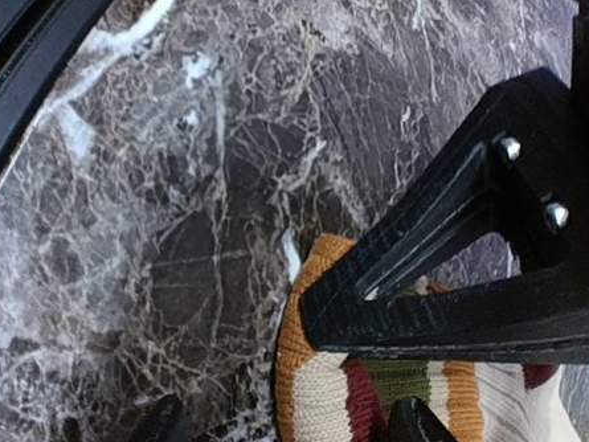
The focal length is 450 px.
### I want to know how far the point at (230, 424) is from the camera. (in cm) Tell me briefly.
Roughly 10.8 cm.

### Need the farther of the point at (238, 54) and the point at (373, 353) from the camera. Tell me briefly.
The point at (238, 54) is further.

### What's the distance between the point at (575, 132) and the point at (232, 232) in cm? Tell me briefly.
Close to 9.0 cm.

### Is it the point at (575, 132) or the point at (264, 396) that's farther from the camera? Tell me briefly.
My answer is the point at (264, 396).

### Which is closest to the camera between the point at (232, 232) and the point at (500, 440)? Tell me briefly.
It's the point at (232, 232).

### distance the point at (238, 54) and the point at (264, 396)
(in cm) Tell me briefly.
10.1 cm

